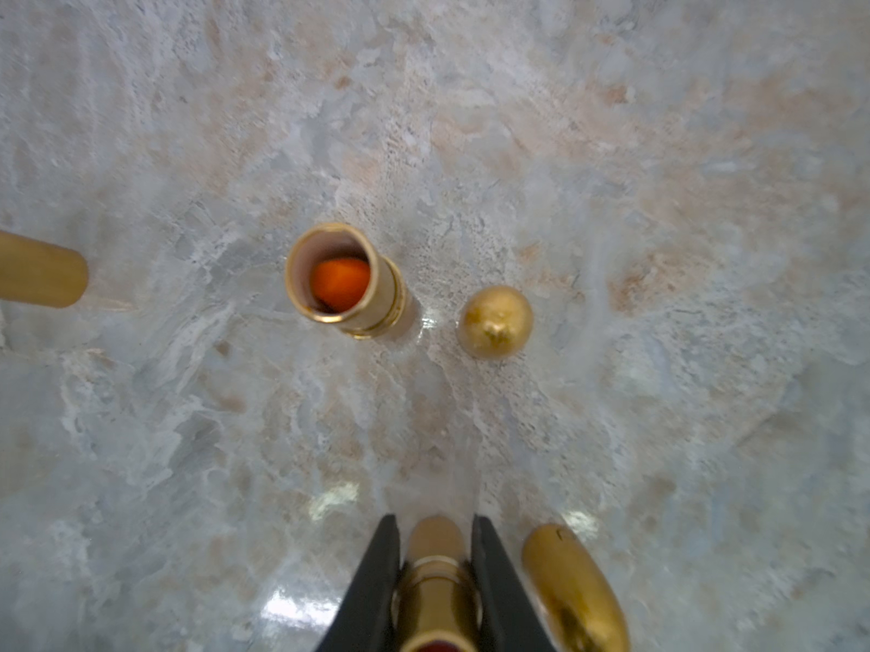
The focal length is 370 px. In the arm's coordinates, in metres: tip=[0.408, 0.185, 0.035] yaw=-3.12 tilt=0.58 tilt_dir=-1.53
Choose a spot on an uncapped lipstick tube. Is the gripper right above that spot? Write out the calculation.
Uncapped lipstick tube: pixel (435, 598)
Where the gripper would land: (443, 534)
Error right in the image ~ -0.001 m
Error up in the image ~ -0.003 m
Image right, in the arm's axes = (cos(yaw), sin(yaw)) = (cos(-3.12), sin(-3.12)) = (-1.000, -0.022)
Image up, in the arm's axes = (-sin(yaw), cos(yaw)) = (0.022, -1.000)
Move = error right * image right + error up * image up = -0.001 * (-1.000, -0.022) + (-0.003) * (0.022, -1.000) = (0.001, 0.003) m
Goal = tip + move = (0.408, 0.185) + (0.001, 0.003) = (0.409, 0.188) m
Length of the move = sqrt(0.001**2 + 0.003**2) = 0.003 m
Lined up (within 0.02 m)? 0.003 < 0.02, so yes
